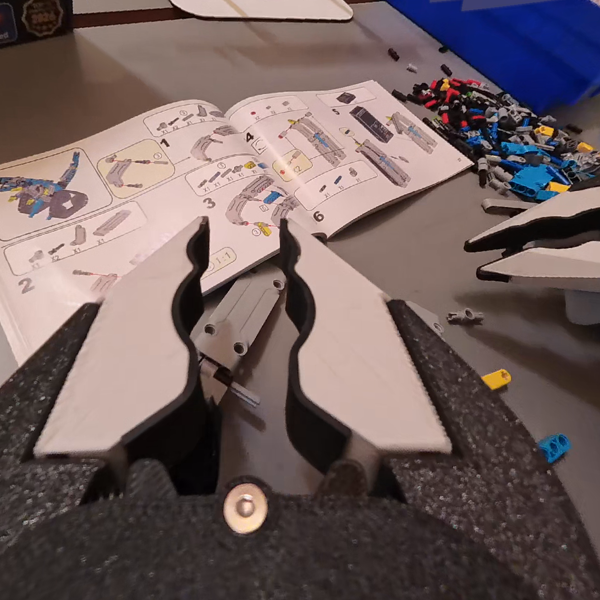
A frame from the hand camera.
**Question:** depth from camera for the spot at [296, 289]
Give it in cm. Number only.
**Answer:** 10.6

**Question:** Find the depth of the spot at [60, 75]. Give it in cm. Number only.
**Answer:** 24.0

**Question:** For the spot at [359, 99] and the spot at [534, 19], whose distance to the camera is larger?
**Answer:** spot at [534, 19]

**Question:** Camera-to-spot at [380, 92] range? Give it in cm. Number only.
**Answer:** 36.5

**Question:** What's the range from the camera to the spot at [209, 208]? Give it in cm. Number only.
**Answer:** 20.9

